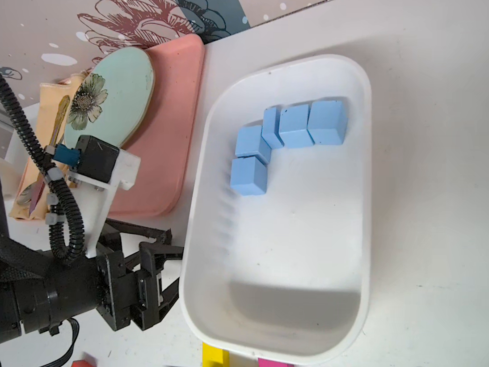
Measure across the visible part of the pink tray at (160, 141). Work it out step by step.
Physical span ≈ 26.5 cm
Opposite edges: (142, 216), (181, 37)
Span in the image = √((181 - 142)² + (216 - 37)²) = 183 px
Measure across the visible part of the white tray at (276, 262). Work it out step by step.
Physical span ≈ 24.7 cm
Opposite edges: (272, 359), (281, 64)
Span in the image = √((281 - 272)² + (359 - 64)²) = 295 px
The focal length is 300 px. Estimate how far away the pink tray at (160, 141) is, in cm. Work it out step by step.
Distance from the camera = focal length · physical span / span in the image = 300 · 26.5 / 183 = 43.4 cm
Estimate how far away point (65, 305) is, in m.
0.246
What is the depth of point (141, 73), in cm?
47.8
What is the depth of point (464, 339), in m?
0.227
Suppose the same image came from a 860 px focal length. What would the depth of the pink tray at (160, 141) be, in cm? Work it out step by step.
Distance from the camera = focal length · physical span / span in the image = 860 · 26.5 / 183 = 124.5 cm
